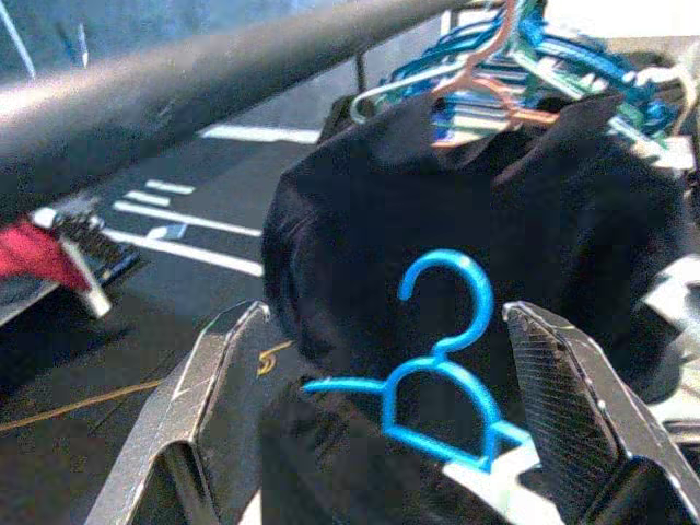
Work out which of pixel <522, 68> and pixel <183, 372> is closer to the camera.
Pixel <183, 372>
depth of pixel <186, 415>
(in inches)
2.8 in
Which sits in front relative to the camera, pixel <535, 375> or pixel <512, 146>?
Pixel <535, 375>
